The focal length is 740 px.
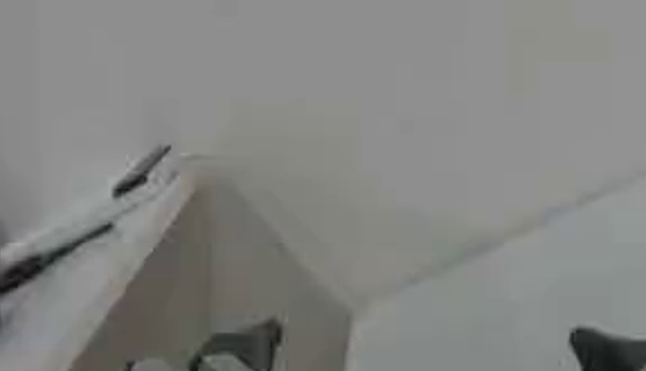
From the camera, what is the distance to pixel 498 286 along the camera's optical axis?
25.31 inches

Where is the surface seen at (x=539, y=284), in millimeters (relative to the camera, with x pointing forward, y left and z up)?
(611, -182, -83)

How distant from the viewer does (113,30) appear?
0.69m

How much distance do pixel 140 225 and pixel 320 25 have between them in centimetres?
23.0

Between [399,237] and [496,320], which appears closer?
[496,320]

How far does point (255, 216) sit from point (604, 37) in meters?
0.37

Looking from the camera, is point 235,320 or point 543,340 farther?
point 235,320

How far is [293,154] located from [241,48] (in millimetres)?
110

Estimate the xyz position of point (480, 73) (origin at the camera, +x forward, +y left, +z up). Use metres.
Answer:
(0.650, -0.142, 0.100)

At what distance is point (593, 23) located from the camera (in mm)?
617

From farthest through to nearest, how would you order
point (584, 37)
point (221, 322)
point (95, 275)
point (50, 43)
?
point (221, 322) → point (50, 43) → point (584, 37) → point (95, 275)

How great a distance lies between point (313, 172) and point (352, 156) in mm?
40

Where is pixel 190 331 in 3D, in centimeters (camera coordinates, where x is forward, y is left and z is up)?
(80.0, 13.6, -15.2)

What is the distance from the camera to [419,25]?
642mm

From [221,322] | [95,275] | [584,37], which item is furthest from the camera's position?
[221,322]

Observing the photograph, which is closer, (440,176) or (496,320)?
(496,320)

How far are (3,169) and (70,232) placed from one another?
0.510 ft

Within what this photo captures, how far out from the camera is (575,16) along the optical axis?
618 millimetres

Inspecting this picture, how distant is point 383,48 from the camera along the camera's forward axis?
2.150 feet

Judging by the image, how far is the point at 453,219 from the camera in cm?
70.9

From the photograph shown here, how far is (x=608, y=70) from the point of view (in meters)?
0.63

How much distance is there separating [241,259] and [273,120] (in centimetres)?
15.2

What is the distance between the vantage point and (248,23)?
665mm
